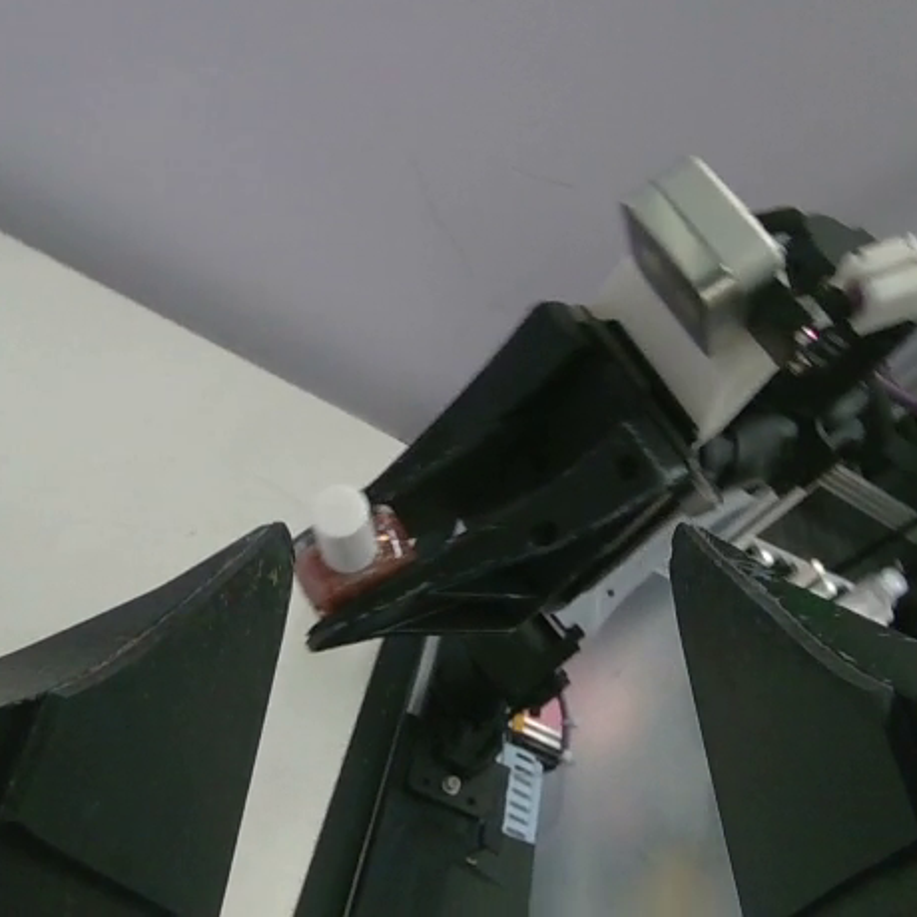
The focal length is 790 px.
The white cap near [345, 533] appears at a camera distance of 213 millimeters.
